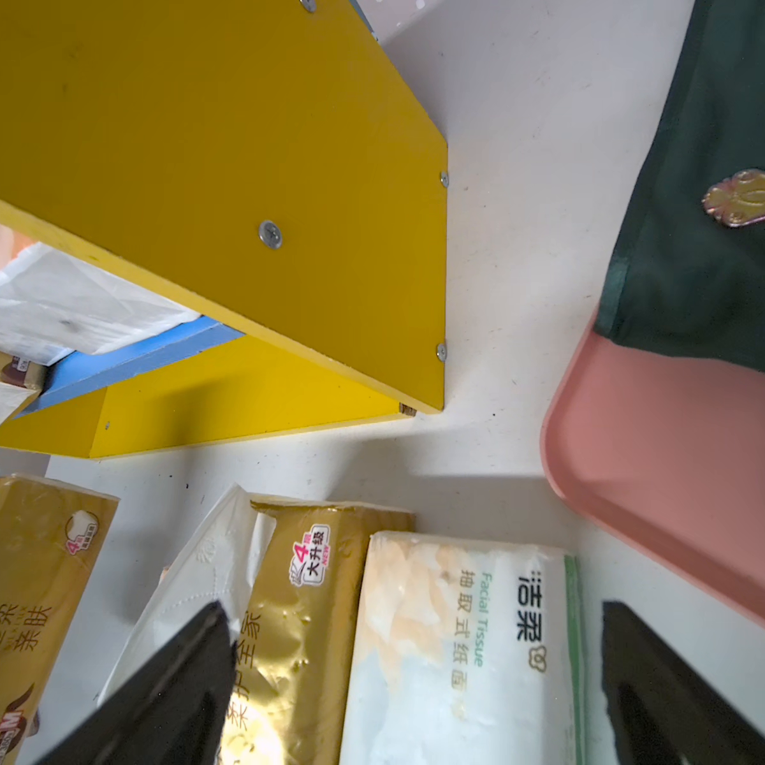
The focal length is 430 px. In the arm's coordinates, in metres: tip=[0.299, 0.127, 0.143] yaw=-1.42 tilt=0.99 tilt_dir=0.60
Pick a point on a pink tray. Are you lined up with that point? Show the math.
Pink tray: at (665, 439)
Where the gripper would land if lowered vertically: (534, 603)
Gap right in the picture ~ 0.050 m
Gap up in the picture ~ 0.061 m
Picture right, in the arm's axes = (cos(yaw), sin(yaw)) = (cos(-1.42), sin(-1.42)) = (0.150, -0.989)
Picture up, in the arm's axes = (-sin(yaw), cos(yaw)) = (0.989, 0.150)
Move = gap right * picture right + gap up * picture up = 0.050 * (0.150, -0.989) + 0.061 * (0.989, 0.150) = (0.068, -0.040) m
Goal = tip + move = (0.299, 0.127) + (0.068, -0.040) = (0.367, 0.087) m
Distance to move = sqrt(0.068**2 + (-0.040)**2) = 0.079 m
Lined up (within 0.02 m)? 0.079 >= 0.02, so no
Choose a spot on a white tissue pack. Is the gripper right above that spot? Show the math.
White tissue pack: at (466, 676)
Where the gripper would land if lowered vertically: (534, 603)
Gap right in the picture ~ -0.027 m
Gap up in the picture ~ -0.023 m
Picture right, in the arm's axes = (cos(yaw), sin(yaw)) = (cos(-1.42), sin(-1.42)) = (0.150, -0.989)
Picture up, in the arm's axes = (-sin(yaw), cos(yaw)) = (0.989, 0.150)
Move = gap right * picture right + gap up * picture up = -0.027 * (0.150, -0.989) + (-0.023) * (0.989, 0.150) = (-0.027, 0.023) m
Goal = tip + move = (0.299, 0.127) + (-0.027, 0.023) = (0.272, 0.150) m
Distance to move = sqrt((-0.027)**2 + 0.023**2) = 0.035 m
Lined up (within 0.02 m)? 0.035 >= 0.02, so no
